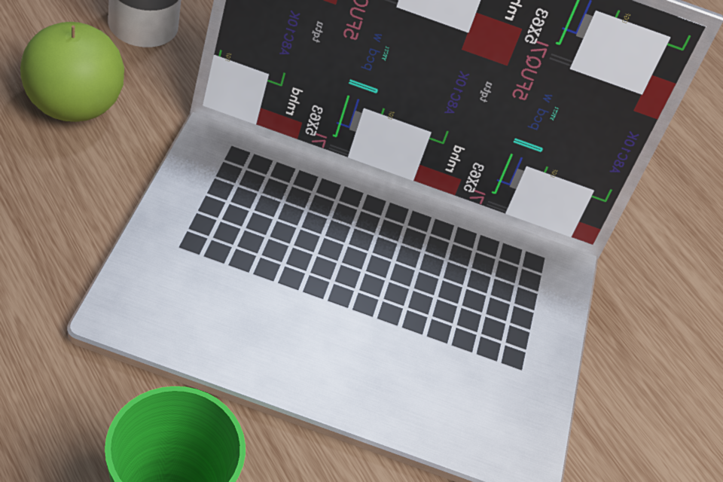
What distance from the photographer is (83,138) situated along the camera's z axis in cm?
81.4

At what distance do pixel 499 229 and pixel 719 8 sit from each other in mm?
461

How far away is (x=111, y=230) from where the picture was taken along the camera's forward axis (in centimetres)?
76.5

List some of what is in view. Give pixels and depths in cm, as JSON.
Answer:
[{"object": "laptop", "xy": [398, 218], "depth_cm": 81.6}]

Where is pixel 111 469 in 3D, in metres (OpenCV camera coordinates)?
(-0.131, 0.120, 0.549)

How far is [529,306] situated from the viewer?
2.588 ft

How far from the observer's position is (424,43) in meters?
0.77

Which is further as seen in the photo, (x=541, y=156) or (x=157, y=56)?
(x=157, y=56)

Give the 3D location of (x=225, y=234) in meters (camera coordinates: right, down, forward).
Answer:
(-0.100, -0.005, 0.769)

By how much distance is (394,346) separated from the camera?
74.1 cm

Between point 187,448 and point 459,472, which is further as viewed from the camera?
point 459,472

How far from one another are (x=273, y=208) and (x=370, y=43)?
0.14 meters

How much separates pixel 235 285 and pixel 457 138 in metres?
0.21

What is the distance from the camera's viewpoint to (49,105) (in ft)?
2.57

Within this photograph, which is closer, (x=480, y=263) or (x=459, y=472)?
(x=459, y=472)

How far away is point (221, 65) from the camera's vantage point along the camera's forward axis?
0.81m

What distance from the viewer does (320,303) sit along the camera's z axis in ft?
2.46
